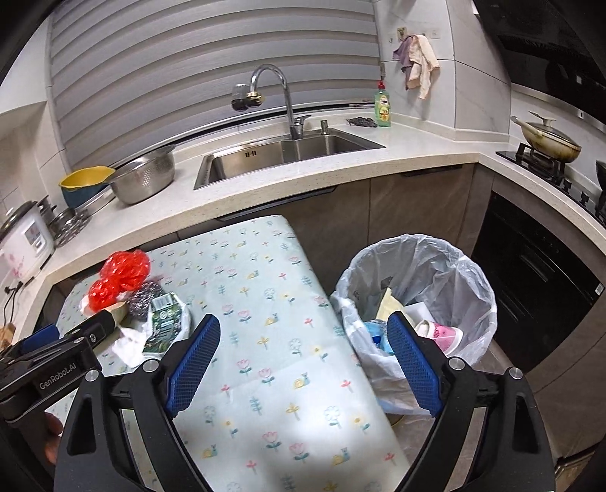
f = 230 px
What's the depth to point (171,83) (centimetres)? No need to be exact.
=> About 67 cm.
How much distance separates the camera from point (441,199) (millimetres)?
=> About 714 mm.
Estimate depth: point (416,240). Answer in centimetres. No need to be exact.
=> About 38 cm.
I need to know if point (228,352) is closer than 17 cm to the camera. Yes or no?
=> No.
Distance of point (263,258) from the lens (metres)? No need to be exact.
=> About 0.40 m.
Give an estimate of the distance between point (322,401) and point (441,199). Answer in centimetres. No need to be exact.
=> About 77 cm.
